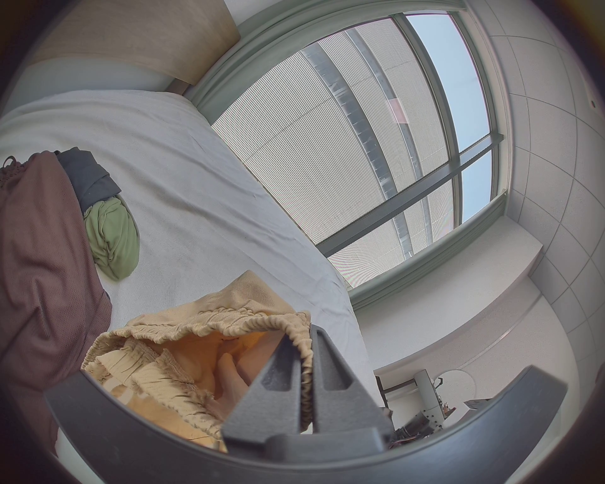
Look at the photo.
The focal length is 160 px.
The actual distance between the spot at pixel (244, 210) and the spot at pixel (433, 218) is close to 188.2 cm.
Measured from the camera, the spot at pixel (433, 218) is 148.6 cm away.
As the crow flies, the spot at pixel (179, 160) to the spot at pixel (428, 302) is 244.2 cm.
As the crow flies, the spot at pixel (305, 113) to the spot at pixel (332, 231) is 100.8 cm.
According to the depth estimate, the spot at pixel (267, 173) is 112.5 cm from the camera.
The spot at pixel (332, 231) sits 152.8 cm from the camera.
